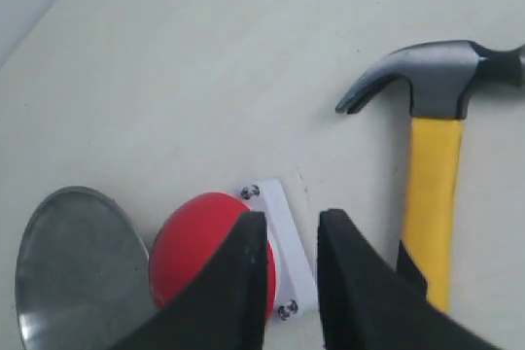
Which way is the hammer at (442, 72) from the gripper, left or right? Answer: I'd say right.
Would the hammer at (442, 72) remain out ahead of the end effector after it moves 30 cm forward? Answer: no
